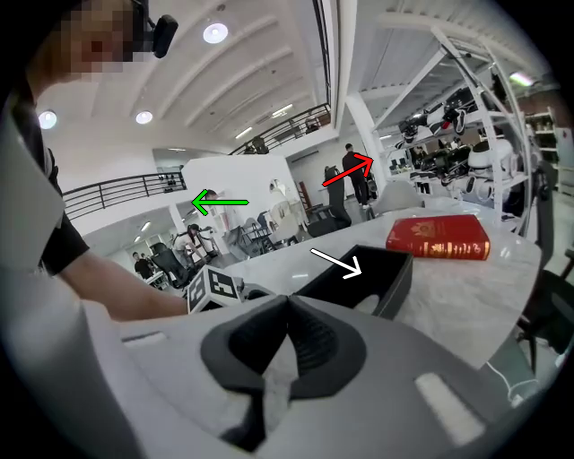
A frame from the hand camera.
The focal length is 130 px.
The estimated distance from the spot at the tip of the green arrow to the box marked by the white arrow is five hundred sixty-one centimetres.
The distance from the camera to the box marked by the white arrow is thirty centimetres.
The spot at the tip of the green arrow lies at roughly four hundred forty-one centimetres from the camera.
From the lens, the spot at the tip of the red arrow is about two hundred ten centimetres away.
